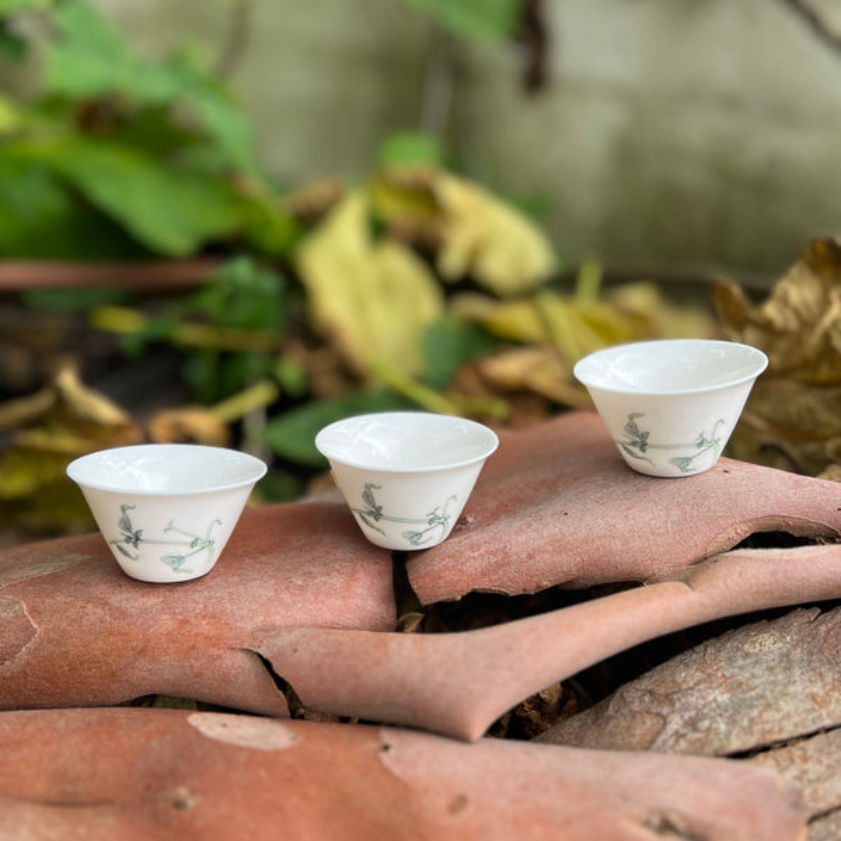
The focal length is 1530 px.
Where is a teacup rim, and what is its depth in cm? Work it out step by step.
Pixel: (166, 492)
Opposite edges: (66, 471), (267, 470)
Size in pixels = √((267 − 66)² + (471 − 470)²) = 201 px
True size ≈ 5.9 cm
Distance = focal length × true size / size in pixels = 1530 × 5.9 / 201 = 44.9 cm
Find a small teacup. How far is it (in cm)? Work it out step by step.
Pixel: (166, 505)
Opposite edges: (89, 505), (247, 499)
Size in pixels = √((247 − 89)² + (505 − 499)²) = 158 px
True size ≈ 4.6 cm
Distance = focal length × true size / size in pixels = 1530 × 4.6 / 158 = 44.5 cm
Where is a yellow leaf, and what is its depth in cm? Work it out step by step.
Pixel: (367, 290)
Opposite edges: (325, 219), (415, 373)
Size in pixels = √((415 − 325)² + (373 − 219)²) = 178 px
True size ≈ 9.5 cm
Distance = focal length × true size / size in pixels = 1530 × 9.5 / 178 = 81.7 cm
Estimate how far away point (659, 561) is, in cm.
43.8
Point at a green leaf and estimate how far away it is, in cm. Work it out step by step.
Pixel: (150, 195)
Opposite edges: (49, 153), (234, 231)
Size in pixels = √((234 − 49)² + (231 − 153)²) = 201 px
True size ≈ 10.7 cm
Distance = focal length × true size / size in pixels = 1530 × 10.7 / 201 = 81.4 cm
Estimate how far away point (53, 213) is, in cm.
82.6
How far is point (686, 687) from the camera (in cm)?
42.4
